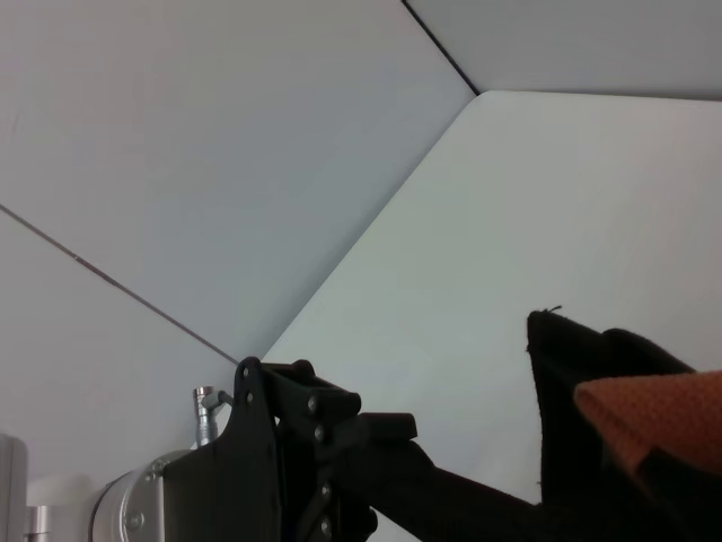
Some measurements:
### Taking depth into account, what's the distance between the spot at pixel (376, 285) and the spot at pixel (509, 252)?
From the spot at pixel (376, 285) to the spot at pixel (509, 252) it is 6.3 inches.

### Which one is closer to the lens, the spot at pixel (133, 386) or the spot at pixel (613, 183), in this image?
Of the spot at pixel (133, 386) and the spot at pixel (613, 183), the shallower in depth is the spot at pixel (613, 183).

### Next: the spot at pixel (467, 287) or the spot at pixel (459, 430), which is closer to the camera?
Of the spot at pixel (467, 287) and the spot at pixel (459, 430), the shallower in depth is the spot at pixel (459, 430).

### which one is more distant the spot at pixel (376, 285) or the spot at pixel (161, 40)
Looking at the spot at pixel (376, 285) and the spot at pixel (161, 40), the one further back is the spot at pixel (376, 285).

